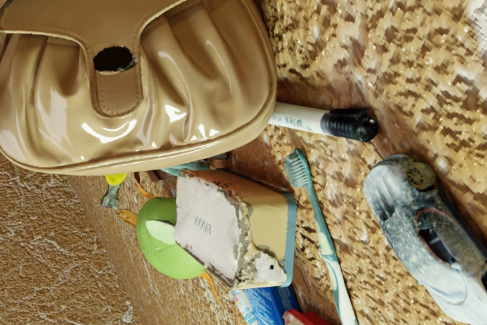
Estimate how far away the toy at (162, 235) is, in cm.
85.9
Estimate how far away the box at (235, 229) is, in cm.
59.5
